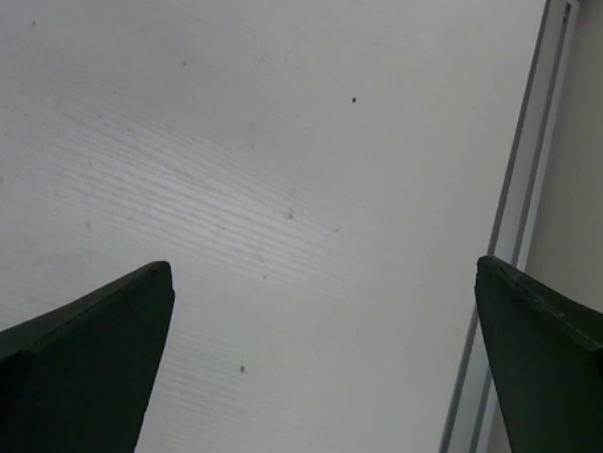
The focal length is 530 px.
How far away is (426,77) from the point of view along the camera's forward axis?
42.8 cm

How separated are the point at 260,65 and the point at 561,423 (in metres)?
0.32

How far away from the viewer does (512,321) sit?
4.47 inches

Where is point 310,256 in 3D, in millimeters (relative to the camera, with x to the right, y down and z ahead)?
(7, 21, 370)

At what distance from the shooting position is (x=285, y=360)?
1.170ft

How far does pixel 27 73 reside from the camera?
30.7 centimetres

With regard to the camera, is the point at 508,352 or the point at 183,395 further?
the point at 183,395

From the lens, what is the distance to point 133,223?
0.32 metres

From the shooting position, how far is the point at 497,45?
467 mm

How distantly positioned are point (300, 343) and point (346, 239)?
8.1 centimetres

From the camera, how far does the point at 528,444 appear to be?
4.18 inches

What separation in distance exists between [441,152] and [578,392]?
0.36 m

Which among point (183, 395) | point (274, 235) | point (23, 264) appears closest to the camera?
point (23, 264)

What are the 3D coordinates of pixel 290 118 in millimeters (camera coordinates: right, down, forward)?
(-7, -77, 373)

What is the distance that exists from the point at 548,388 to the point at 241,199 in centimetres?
27.7

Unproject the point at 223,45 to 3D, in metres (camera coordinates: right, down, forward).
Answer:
(-0.053, -0.124, 0.357)

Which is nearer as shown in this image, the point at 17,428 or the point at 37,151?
the point at 17,428

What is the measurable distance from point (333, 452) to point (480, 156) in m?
0.27

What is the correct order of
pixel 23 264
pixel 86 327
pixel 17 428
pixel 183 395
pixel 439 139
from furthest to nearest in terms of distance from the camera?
pixel 439 139 > pixel 183 395 > pixel 23 264 > pixel 86 327 > pixel 17 428

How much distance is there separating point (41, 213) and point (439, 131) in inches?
11.72

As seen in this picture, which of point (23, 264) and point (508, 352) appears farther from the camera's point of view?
point (23, 264)

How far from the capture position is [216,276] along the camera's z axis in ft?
1.12

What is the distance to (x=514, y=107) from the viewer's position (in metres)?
0.47
